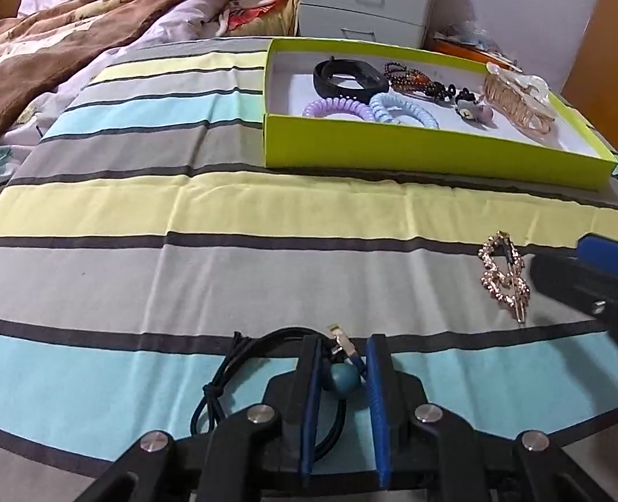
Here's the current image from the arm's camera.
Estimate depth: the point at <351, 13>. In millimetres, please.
857 millimetres
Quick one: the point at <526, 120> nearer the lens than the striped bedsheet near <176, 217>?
no
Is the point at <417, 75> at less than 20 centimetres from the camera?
no
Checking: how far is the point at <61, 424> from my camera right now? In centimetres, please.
9.7 centimetres
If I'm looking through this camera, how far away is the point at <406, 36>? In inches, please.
33.7 inches
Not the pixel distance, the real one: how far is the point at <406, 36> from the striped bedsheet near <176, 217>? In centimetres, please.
98.0 centimetres
